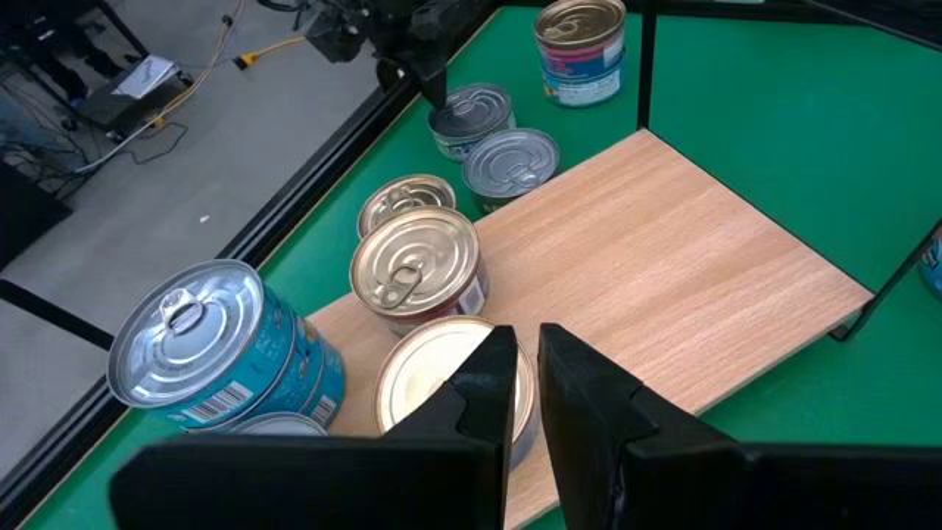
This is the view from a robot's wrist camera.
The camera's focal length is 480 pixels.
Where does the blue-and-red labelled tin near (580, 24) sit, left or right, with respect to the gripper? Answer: right
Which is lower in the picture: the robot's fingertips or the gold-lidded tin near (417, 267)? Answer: the robot's fingertips
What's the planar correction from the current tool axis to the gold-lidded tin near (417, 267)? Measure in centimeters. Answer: 4.6 left, 4.3 down
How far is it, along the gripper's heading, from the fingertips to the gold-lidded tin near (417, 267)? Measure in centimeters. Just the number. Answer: 17.8
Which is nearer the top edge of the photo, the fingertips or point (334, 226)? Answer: point (334, 226)
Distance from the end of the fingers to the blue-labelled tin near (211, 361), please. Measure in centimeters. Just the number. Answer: 17.8
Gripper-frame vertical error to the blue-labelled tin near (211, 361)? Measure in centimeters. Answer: 6.2 down
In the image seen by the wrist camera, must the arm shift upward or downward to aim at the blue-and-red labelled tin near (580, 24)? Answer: up
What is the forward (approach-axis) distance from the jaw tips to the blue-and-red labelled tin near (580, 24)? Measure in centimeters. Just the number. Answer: 39.6
